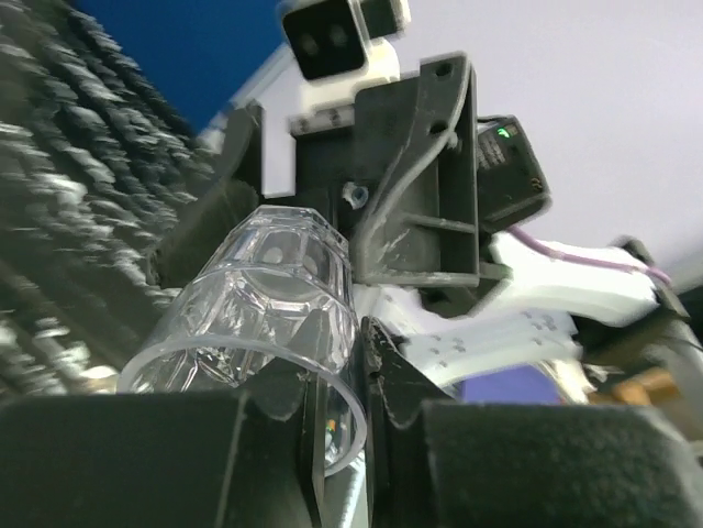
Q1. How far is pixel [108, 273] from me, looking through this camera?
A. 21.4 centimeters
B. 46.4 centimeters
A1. B.

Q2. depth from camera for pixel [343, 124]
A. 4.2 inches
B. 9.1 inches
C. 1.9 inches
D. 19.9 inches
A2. B.

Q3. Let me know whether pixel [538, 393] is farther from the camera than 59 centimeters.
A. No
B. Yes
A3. B.

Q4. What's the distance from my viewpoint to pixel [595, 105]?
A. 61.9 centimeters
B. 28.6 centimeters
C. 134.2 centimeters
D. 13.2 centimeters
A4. A.

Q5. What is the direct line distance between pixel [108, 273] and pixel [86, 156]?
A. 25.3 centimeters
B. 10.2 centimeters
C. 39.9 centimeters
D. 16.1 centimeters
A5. D.

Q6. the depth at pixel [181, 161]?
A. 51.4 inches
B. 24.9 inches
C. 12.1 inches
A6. B.

